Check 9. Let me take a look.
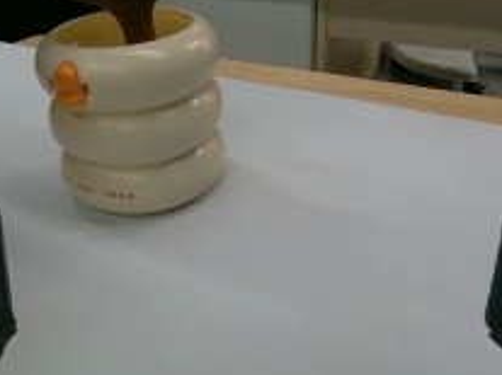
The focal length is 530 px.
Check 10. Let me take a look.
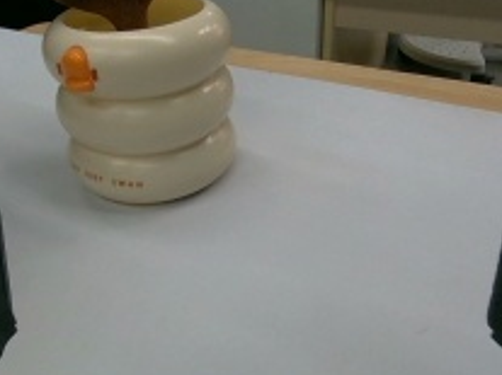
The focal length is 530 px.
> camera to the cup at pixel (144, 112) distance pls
Approximately 26.5 cm.
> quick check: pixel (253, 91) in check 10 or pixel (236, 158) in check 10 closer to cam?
Pixel (236, 158) in check 10.
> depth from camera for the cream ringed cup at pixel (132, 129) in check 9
Approximately 27.1 cm.
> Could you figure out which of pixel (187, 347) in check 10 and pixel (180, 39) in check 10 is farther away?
Pixel (180, 39) in check 10.
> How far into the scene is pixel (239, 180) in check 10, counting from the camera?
Approximately 32.0 cm.
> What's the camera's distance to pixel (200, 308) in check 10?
Approximately 23.2 cm.
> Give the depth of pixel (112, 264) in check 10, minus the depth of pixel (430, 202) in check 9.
-5.3 cm.
